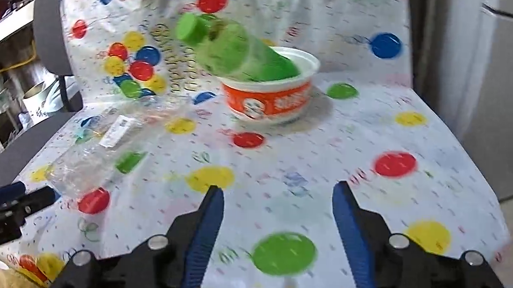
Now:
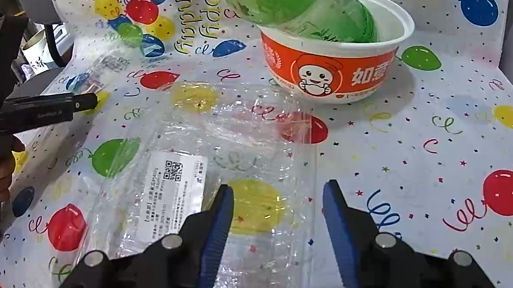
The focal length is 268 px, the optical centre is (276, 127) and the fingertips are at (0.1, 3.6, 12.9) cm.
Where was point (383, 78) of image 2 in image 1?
[303, 105]
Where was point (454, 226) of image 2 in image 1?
[349, 185]
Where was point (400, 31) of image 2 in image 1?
[309, 71]
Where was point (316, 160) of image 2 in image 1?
[255, 156]
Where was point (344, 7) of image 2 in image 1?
[265, 60]
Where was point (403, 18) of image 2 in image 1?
[313, 62]
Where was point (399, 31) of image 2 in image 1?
[309, 70]
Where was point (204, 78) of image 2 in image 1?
[187, 116]
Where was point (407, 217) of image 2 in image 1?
[312, 181]
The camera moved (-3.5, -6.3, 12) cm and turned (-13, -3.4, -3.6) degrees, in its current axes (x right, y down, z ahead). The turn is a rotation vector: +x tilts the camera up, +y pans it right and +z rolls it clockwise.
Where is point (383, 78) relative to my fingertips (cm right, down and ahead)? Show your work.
Same point in image 1: (303, 105)
Lens distortion: too large to triangulate
Depth by eye ≈ 21.5 cm
Right of the camera ≈ 9.2 cm
Down from the camera ≈ -4.2 cm
From the fingertips = (right, down, depth) − fingertips = (9.2, -4.2, 21.5) − (0.1, 3.6, 12.9) = (9.1, -7.8, 8.6) cm
Between the fingers? no
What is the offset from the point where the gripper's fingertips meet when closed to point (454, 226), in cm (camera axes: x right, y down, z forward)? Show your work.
Same point in image 1: (349, 185)
Lens distortion: too large to triangulate
Depth by eye ≈ 14.2 cm
Right of the camera ≈ 11.9 cm
Down from the camera ≈ 6.6 cm
From the fingertips = (right, down, depth) − fingertips = (11.9, 6.6, 14.2) − (0.1, 3.6, 12.9) = (11.8, 3.0, 1.3) cm
Between the fingers? no
